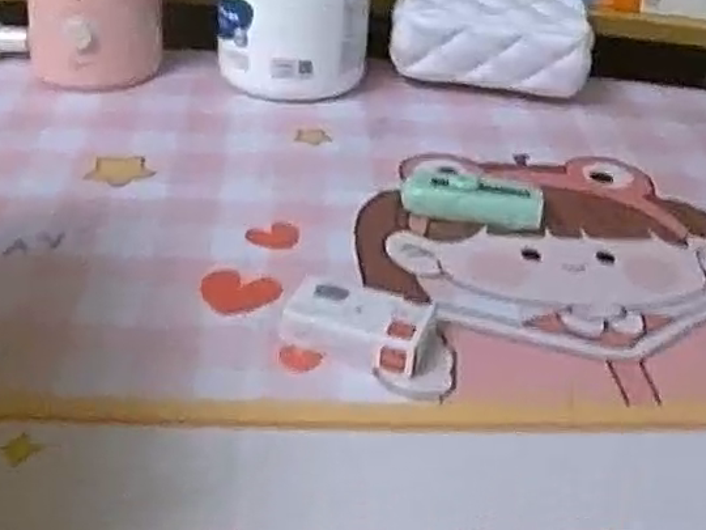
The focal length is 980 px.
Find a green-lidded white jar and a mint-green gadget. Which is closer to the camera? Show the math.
Green-lidded white jar: at (293, 7), depth ≈ 54.0 cm
Mint-green gadget: at (470, 198), depth ≈ 46.2 cm
Depths: 46.2 < 54.0
Closer to the camera: mint-green gadget
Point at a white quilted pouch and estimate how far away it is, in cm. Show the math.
Position in the image: (490, 38)
Edge pixels: (391, 17), (593, 42)
Apparent span = sqrt((593 - 391)^2 + (42 - 17)^2) = 204 px
Actual span ≈ 12.5 cm
Depth = focal length * actual span / apparent span = 980 * 12.5 / 204 = 60.0 cm
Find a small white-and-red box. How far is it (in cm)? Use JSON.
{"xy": [368, 333], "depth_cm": 36.8}
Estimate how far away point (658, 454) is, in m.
0.339
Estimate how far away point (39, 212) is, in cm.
45.7
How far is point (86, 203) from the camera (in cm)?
46.6
